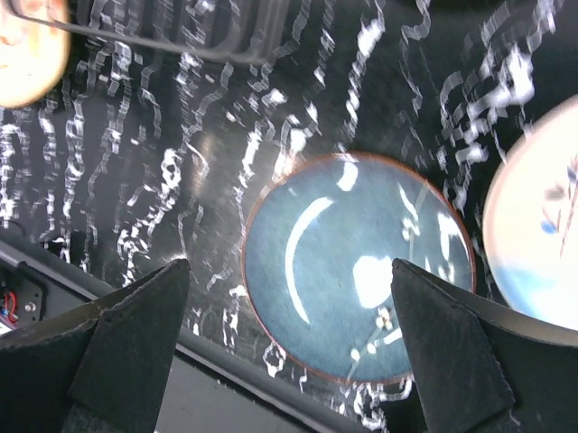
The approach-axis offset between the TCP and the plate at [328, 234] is 12.9 centimetres.
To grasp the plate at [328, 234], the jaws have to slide right.
